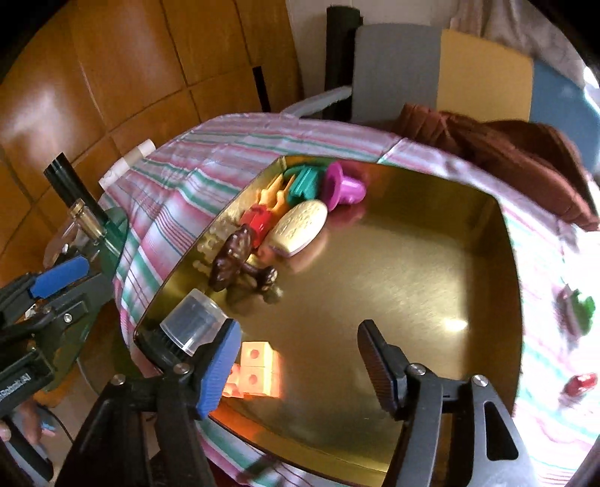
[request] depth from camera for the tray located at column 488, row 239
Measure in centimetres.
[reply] 21.1 cm
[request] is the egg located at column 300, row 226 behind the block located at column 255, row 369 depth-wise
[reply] Yes
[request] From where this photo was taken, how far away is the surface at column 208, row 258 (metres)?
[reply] 0.214 m
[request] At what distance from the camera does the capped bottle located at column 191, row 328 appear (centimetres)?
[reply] 15.8 cm
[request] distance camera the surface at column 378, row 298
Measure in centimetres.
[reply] 21.2 cm
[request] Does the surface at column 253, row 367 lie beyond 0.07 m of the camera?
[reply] Yes
